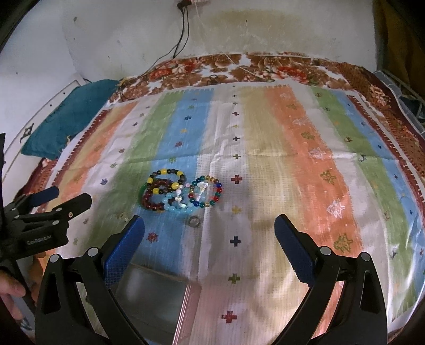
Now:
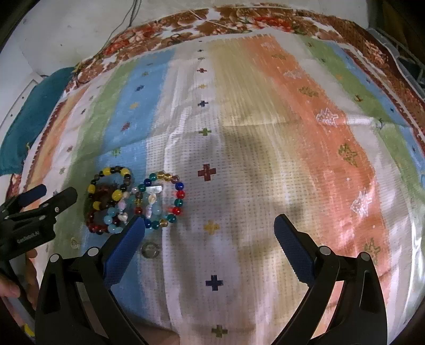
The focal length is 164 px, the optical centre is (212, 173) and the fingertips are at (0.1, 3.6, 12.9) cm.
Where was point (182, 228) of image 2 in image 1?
[218, 209]
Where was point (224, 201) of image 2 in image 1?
[245, 195]
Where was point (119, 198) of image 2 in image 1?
[177, 187]
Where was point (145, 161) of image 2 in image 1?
[195, 168]
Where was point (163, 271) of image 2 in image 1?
[201, 234]
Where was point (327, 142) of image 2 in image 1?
[313, 168]
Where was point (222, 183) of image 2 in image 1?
[245, 185]
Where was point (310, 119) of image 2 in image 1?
[304, 154]
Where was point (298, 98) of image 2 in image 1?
[299, 139]
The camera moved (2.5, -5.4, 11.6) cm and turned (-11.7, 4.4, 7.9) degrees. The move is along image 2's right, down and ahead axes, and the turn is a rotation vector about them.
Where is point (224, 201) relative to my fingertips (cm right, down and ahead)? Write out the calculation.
Match in image 1: (245, 195)
Lens distortion: small
With the camera's turn undone = (245, 195) rotated by (11.7, -4.4, -7.9) degrees = (232, 158)
Shift in y = 158 − 201 = -43 px
Pixels from centre = 158 − 173 = -15 px
Depth = (focal length × move down − pixels from centre × move ahead) ÷ shift = (164 × (-5.4) − (-15) × 11.6) ÷ (-43) = (-885.6 − (-174)) ÷ (-43) = -711.6 ÷ (-43) = 16.5 cm
Right of the camera = (x − centre x) × depth ÷ focal length = (224 − 212) × 16.5 ÷ 164 = 1.2 cm
Down from the camera = (y − centre y) × depth ÷ focal length = (201 − 173) × 16.5 ÷ 164 = 2.8 cm
Offset = (right, down, depth) − fingertips = (1.2, 2.8, 16.5) − (0.1, 3.6, 12.9) = (1.1, -0.8, 3.6) cm
Between the fingers? no
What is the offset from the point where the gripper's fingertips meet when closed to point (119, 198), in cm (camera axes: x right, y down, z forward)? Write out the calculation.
Match in image 1: (177, 187)
Lens distortion: too large to triangulate
Estimated depth ≈ 17.3 cm
Right of the camera ≈ -11.1 cm
Down from the camera ≈ 2.9 cm
Offset = (right, down, depth) − fingertips = (-11.1, 2.9, 17.3) − (0.1, 3.6, 12.9) = (-11.2, -0.7, 4.4) cm
Between the fingers? no
